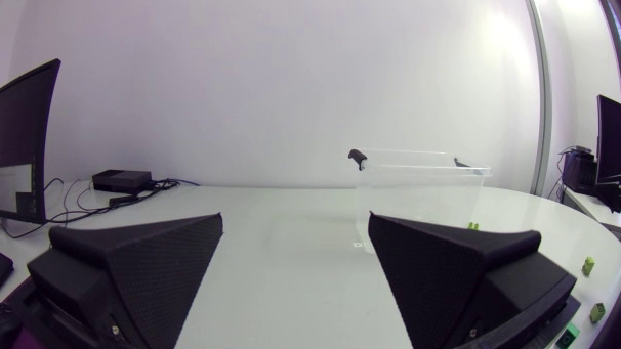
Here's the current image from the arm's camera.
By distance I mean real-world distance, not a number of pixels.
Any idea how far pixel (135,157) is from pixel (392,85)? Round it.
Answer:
102 cm
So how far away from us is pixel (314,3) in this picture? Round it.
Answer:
65 cm
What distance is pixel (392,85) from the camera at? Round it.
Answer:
75 cm
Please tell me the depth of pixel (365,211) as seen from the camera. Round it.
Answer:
41 cm
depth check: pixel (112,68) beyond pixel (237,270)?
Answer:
yes
